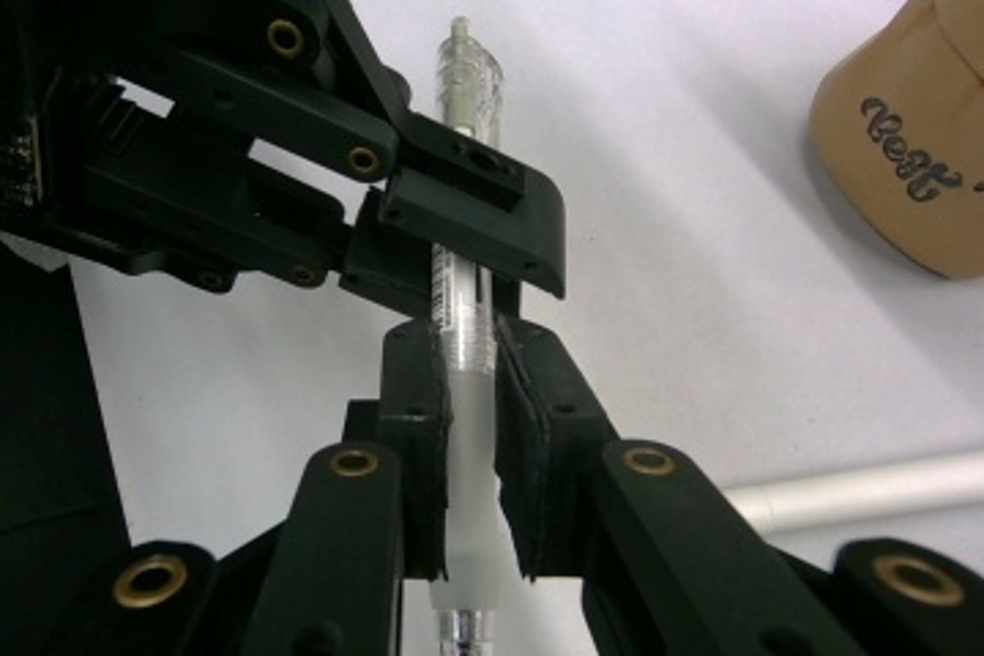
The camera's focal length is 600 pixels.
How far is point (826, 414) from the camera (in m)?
0.170
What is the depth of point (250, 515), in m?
0.189
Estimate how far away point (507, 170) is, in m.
0.094
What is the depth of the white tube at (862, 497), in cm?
15.7
